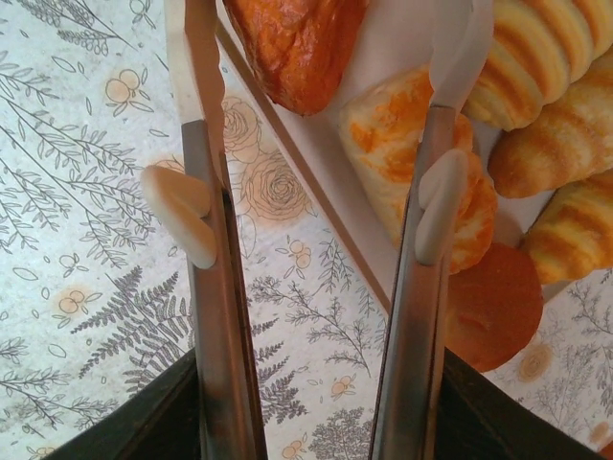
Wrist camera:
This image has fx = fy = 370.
- the pale orange-streaked roll at (x=383, y=144) depth estimate: 173 millimetres
- TCP lateral offset to the pale orange-streaked roll at (x=383, y=144): right 33 millimetres
- Gripper-view vertical move to the pale orange-streaked roll at (x=383, y=144): up
